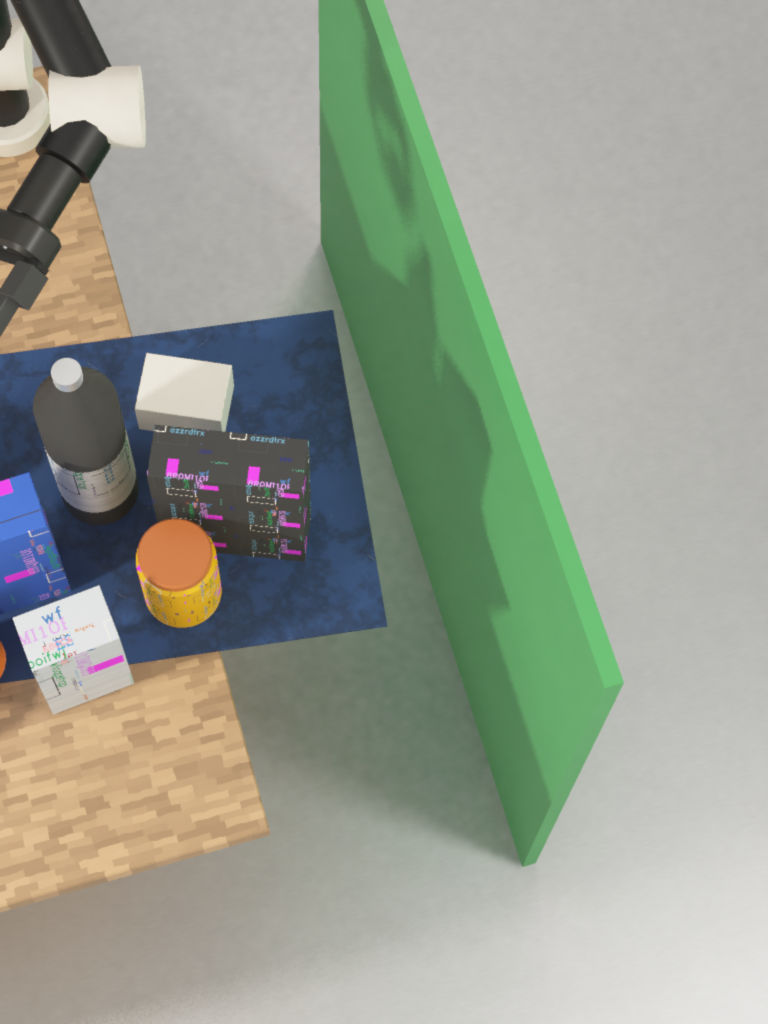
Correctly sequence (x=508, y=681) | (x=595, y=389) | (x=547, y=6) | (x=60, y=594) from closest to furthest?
1. (x=60, y=594)
2. (x=508, y=681)
3. (x=595, y=389)
4. (x=547, y=6)

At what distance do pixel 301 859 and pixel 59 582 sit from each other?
74.4 centimetres

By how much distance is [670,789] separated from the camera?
2.783 metres

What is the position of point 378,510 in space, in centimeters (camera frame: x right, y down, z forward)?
(-0.8, -0.2, 292.7)

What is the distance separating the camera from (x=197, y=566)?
2.072 m

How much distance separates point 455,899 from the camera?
8.917 feet

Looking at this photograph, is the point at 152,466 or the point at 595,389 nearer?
the point at 152,466

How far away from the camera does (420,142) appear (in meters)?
2.135

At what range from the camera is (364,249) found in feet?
8.778

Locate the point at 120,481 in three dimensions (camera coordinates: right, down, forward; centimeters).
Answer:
(-28.8, -3.3, 214.4)

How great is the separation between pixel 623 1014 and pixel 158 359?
1.120 metres

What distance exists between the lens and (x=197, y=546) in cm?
208.0

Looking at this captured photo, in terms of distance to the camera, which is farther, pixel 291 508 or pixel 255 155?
pixel 255 155

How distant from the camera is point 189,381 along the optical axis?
2230 mm

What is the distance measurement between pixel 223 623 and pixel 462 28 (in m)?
1.437

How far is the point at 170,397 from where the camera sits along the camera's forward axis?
7.292ft

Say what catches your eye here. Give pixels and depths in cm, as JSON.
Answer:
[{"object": "jar", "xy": [179, 572], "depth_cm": 206.9}]

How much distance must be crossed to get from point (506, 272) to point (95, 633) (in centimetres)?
128.0
